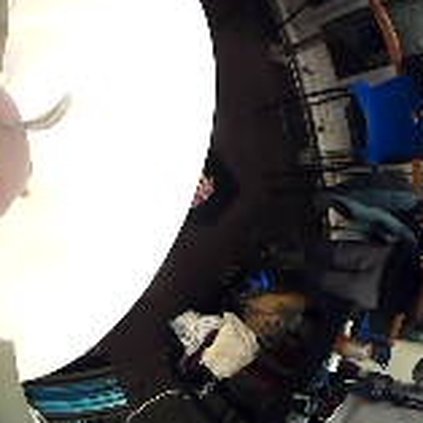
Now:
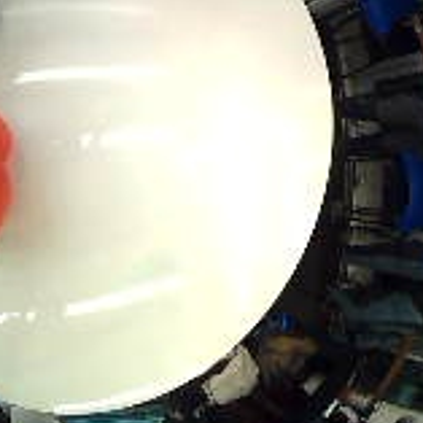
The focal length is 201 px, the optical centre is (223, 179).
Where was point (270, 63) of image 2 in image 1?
[110, 14]
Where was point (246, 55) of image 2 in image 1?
[80, 16]
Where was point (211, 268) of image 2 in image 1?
[68, 214]
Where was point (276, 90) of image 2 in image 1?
[117, 35]
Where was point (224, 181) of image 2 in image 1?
[63, 130]
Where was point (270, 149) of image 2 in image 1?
[114, 89]
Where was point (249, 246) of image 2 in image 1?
[107, 189]
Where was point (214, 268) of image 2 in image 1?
[71, 214]
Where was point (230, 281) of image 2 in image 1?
[95, 228]
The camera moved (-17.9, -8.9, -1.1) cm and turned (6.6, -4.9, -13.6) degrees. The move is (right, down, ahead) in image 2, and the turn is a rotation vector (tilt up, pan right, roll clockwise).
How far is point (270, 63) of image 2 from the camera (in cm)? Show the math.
Same point in image 1: (110, 14)
Lens distortion: too large to triangulate
Depth ≈ 30.2 cm
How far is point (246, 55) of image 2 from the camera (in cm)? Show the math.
Same point in image 1: (80, 16)
Lens distortion: too large to triangulate
Depth ≈ 27.5 cm
